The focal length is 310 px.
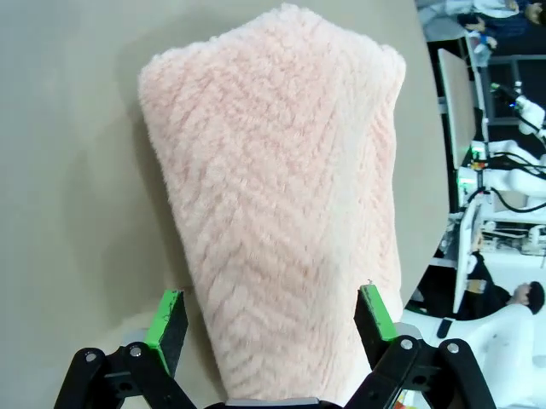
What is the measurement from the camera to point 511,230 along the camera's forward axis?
344.4 cm

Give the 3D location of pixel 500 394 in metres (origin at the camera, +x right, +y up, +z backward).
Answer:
(0.452, -0.369, -0.411)

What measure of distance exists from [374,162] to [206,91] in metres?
0.15

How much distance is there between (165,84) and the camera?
0.10 meters

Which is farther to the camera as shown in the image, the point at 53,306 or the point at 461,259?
the point at 461,259

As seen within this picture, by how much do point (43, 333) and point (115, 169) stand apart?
0.09m

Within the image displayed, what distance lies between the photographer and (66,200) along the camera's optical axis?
0.387 ft

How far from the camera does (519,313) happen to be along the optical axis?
0.50 m

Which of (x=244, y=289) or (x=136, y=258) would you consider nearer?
(x=244, y=289)

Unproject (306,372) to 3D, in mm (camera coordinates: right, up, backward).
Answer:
(17, -81, -139)

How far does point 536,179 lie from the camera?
3.860 ft

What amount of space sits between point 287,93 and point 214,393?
0.19 metres

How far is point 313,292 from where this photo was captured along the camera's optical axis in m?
0.13

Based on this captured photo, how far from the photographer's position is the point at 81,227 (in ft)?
0.41

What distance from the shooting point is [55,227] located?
114 mm

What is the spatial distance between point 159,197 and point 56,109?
0.07 m

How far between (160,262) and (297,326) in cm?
7.8

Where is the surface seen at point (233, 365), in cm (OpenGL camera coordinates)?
(-1.8, -7.2, -12.9)

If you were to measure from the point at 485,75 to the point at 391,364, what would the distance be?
4221 millimetres

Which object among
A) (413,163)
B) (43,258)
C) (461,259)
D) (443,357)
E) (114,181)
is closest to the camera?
(443,357)

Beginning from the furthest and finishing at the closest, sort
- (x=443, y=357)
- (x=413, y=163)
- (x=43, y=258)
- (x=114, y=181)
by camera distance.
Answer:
(x=413, y=163)
(x=114, y=181)
(x=43, y=258)
(x=443, y=357)

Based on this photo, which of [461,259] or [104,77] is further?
[461,259]

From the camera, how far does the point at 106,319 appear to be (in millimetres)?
132
